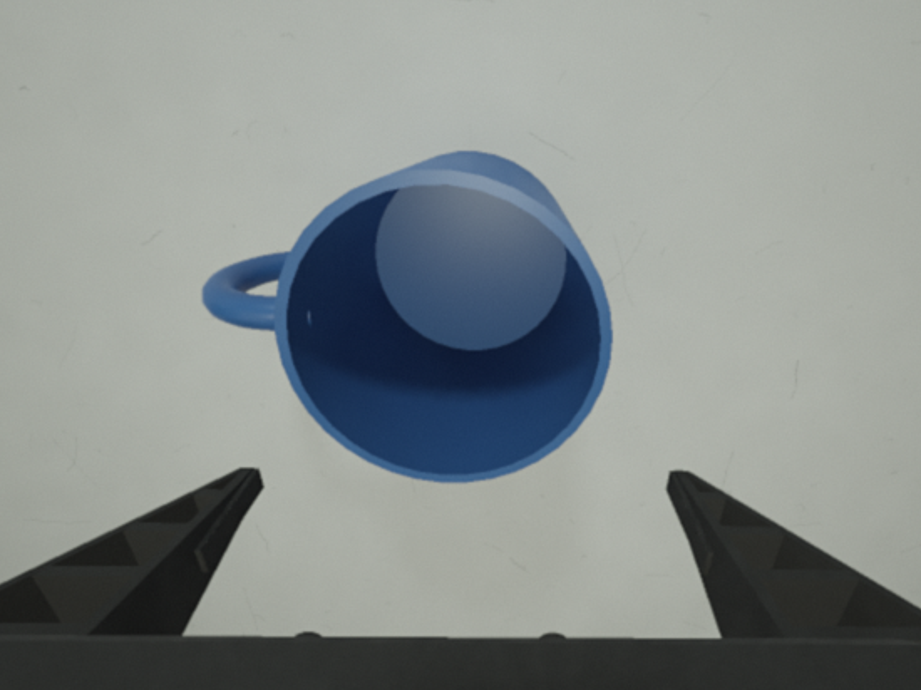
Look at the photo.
the mug sideways distance from gripper (cm)	2.1 to the left
the mug up/down from approach axis (gripper frame) (cm)	0.5 up
fingertip move to the spot at 797,86 (L/R, U/D, F/B) (cm)	11.8 to the right, 9.4 up and 10.8 forward
wrist-cam vertical offset from the gripper axis to the spot at 782,36 (cm)	10.9 up
tool tip to the mug along axis (cm)	10.5
depth reading for the spot at 782,36 (cm)	17.3
fingertip-to-spot at 290,451 distance (cm)	16.5
L/R of the spot at 782,36 w.r.t. gripper	right
